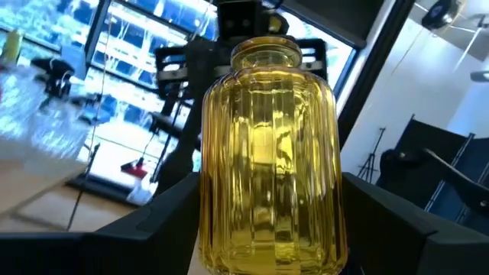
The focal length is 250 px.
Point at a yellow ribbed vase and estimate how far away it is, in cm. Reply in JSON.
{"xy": [268, 153], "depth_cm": 8.9}
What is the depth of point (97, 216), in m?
0.543
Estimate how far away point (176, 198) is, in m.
0.077
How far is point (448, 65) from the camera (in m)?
3.264
